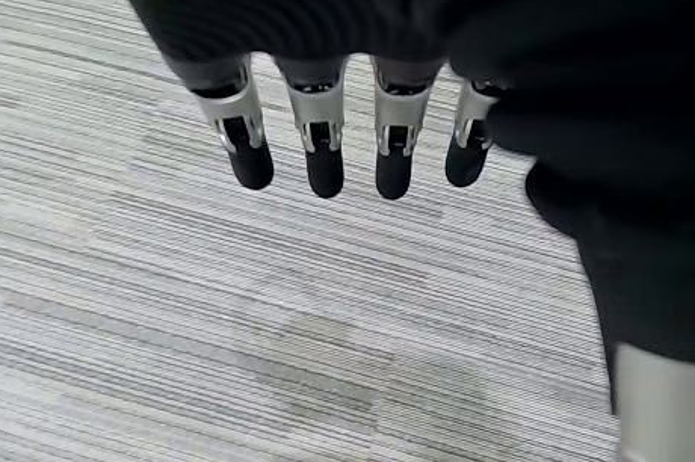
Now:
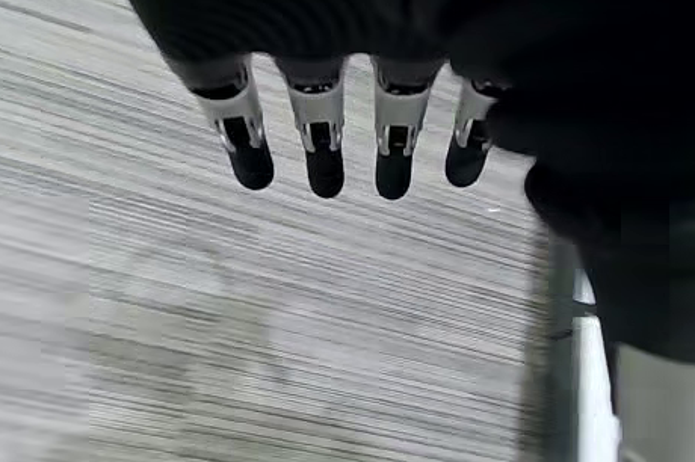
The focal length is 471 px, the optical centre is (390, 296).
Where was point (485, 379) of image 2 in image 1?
hidden
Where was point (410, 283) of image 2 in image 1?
[581, 327]
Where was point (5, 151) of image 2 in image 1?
[233, 211]
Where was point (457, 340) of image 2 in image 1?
hidden
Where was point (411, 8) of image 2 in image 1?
on the gripper
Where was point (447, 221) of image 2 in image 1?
hidden
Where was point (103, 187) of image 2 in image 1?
[306, 239]
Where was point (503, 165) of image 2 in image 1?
hidden
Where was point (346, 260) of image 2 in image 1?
[516, 303]
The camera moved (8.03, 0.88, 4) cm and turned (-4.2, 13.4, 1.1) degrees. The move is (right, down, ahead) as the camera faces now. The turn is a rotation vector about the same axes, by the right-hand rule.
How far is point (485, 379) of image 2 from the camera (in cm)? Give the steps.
In image 1: hidden, so can't triangulate
Depth by eye ≈ 67.4 cm
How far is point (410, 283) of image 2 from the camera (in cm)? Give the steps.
In image 1: (581, 327)
Lens distortion: small
Without the rotation = (581, 327) rotated by (4.2, -13.4, -1.1) degrees = (462, 289)
Shift in x = 462 - 410 = 52 px
Pixels from centre = 462 - 390 = 72 px
Depth = (focal length * move right - pixels from centre * move ahead) / shift = (471 * 8.03 - 72 * 4) / 52 = (3782.13 - 288) / 52 = 3494.13 / 52 = 67.2 cm
